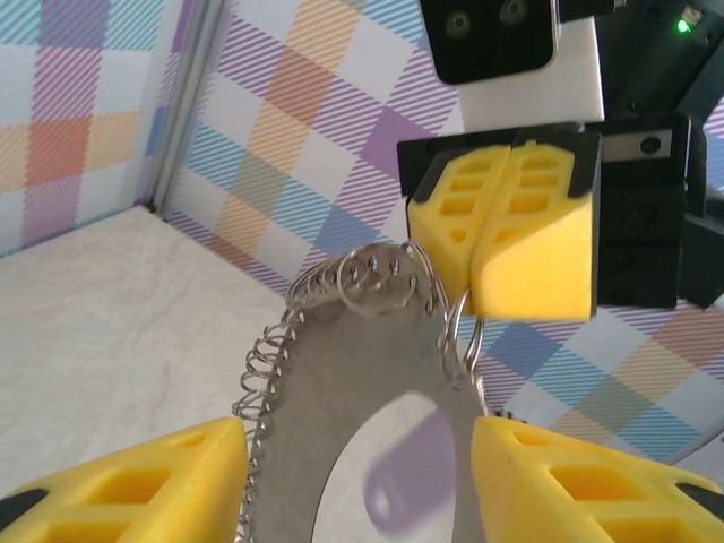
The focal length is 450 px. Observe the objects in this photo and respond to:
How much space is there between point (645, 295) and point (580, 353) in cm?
63.4

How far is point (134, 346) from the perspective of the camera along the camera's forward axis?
539 mm

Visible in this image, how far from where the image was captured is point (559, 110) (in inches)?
6.22

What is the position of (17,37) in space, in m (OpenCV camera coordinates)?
(-0.337, -0.235, 0.440)

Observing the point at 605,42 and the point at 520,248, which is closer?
the point at 520,248

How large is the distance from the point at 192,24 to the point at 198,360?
0.487 m

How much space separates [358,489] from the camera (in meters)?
0.525

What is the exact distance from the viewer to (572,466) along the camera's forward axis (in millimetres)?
71

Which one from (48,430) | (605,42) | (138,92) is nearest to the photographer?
(605,42)

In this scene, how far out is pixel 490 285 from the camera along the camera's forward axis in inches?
4.04

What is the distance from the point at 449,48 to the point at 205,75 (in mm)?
651

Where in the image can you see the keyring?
(338, 373)

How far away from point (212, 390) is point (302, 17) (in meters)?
0.530

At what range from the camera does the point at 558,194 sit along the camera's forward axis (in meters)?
0.114

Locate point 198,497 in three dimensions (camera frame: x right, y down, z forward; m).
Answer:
(-0.024, 0.034, 0.067)

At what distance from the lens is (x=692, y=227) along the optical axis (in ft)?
0.689

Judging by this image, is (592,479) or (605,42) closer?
(592,479)

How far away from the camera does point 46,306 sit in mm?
525
